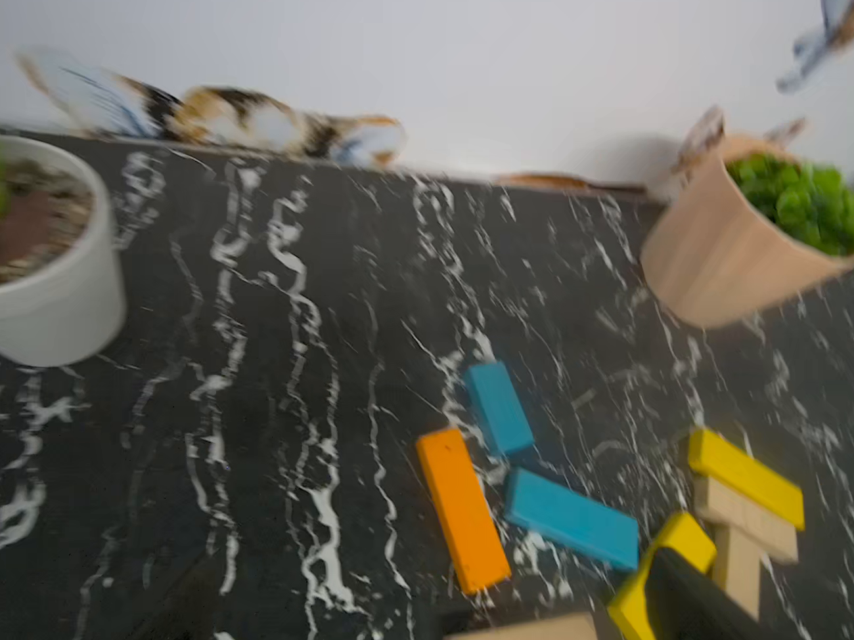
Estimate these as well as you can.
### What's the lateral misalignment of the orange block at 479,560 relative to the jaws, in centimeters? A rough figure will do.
right: 3 centimeters

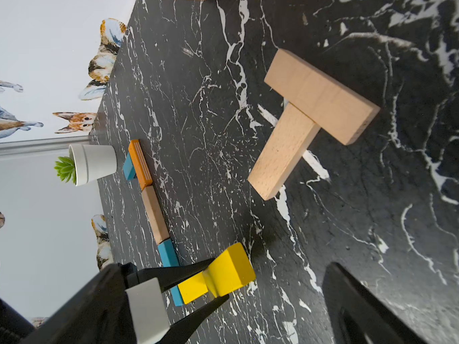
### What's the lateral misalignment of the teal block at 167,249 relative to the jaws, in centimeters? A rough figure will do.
left: 9 centimeters

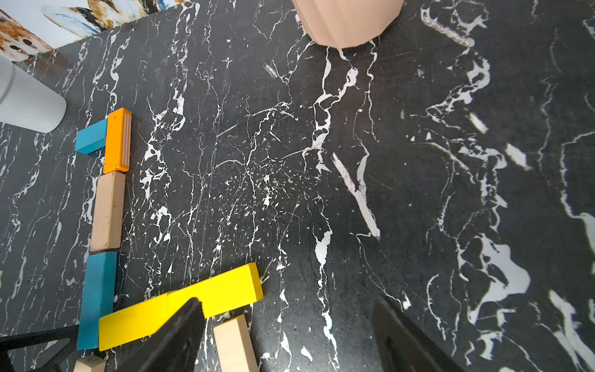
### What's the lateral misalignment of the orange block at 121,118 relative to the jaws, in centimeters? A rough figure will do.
left: 23 centimeters

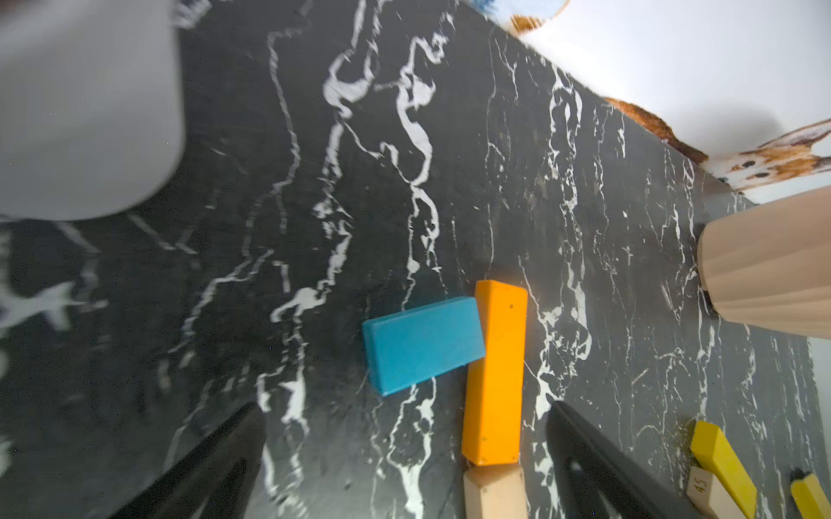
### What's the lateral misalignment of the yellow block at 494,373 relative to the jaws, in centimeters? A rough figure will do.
right: 5 centimeters

